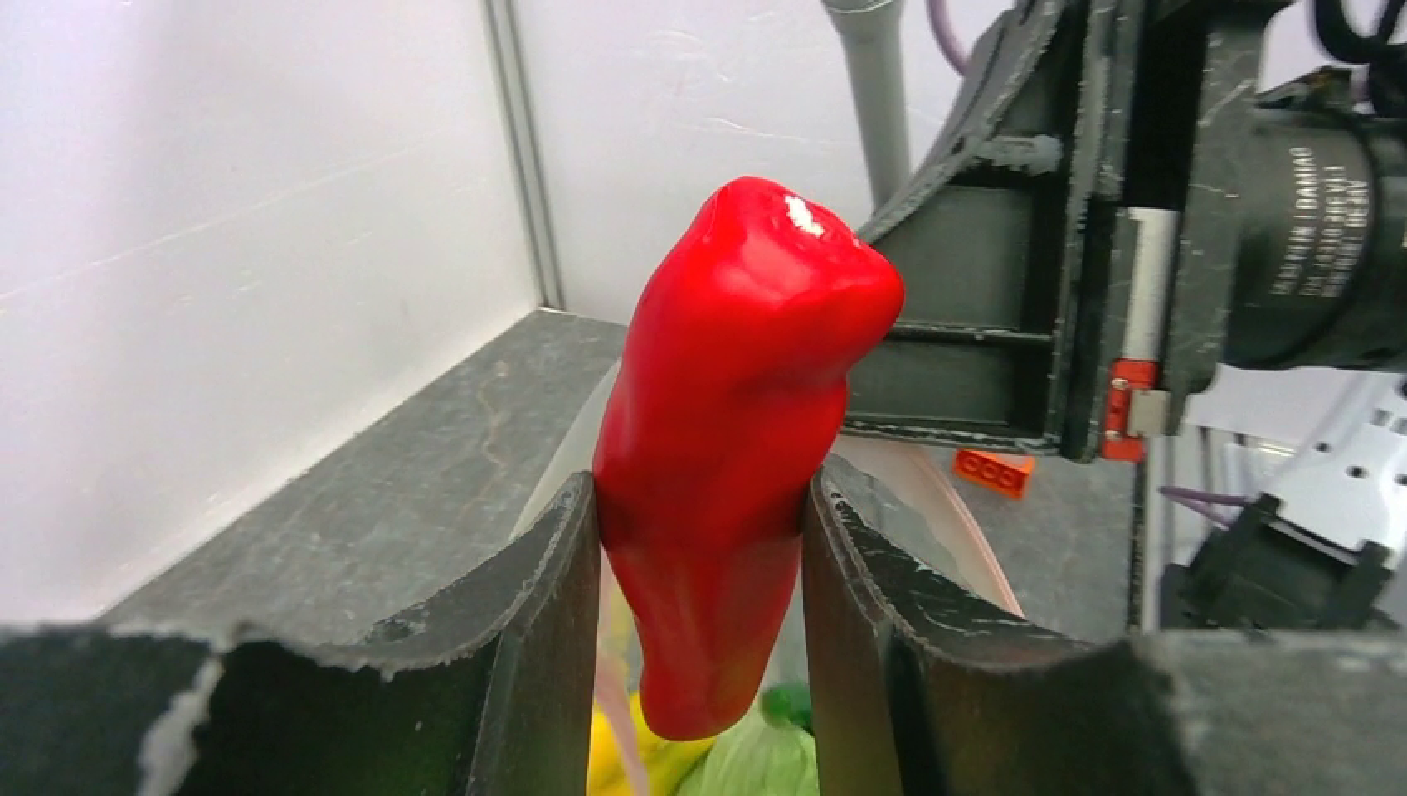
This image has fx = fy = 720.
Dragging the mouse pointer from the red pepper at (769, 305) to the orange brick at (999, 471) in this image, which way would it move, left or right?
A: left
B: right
B
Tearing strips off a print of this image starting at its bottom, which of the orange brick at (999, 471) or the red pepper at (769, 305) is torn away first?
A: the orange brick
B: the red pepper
A
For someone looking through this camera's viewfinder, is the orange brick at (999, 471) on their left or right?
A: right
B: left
A
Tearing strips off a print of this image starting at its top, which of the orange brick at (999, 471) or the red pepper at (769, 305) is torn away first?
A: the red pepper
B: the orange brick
A
